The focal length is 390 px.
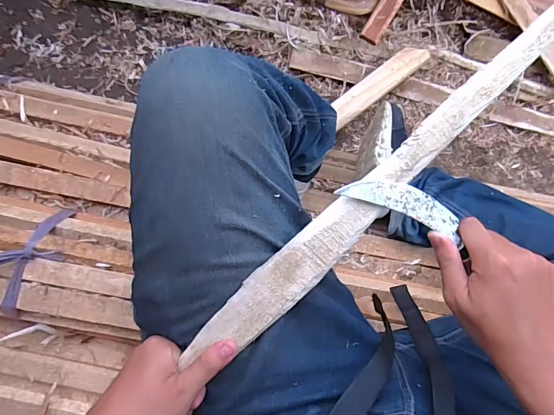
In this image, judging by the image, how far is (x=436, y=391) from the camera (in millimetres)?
370

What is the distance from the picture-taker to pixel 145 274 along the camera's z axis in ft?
1.118

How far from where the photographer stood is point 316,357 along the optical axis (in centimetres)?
35.9

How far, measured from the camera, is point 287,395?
351mm

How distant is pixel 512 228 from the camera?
1.770 feet

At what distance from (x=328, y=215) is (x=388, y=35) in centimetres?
78.4

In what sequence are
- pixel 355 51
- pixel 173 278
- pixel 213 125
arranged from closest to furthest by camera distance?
pixel 213 125 → pixel 173 278 → pixel 355 51

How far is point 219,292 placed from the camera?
0.325 meters

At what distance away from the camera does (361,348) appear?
37.1cm

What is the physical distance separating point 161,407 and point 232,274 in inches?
4.29

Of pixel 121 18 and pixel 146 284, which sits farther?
pixel 121 18

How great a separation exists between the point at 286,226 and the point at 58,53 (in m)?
0.863

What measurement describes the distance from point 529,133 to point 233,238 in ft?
3.224

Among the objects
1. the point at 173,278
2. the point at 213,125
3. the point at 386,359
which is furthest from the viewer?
the point at 386,359

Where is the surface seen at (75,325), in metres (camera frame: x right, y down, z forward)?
(-0.253, 0.148, 0.525)

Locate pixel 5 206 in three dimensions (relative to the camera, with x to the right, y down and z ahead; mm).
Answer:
(-363, -3, 554)

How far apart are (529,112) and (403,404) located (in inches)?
35.13

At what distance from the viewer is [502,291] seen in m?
0.289

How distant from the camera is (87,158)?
645mm

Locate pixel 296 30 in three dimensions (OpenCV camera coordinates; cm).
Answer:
(5.1, -43.6, 93.5)

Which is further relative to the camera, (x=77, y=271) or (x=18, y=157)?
(x=18, y=157)

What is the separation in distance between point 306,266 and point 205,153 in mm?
122
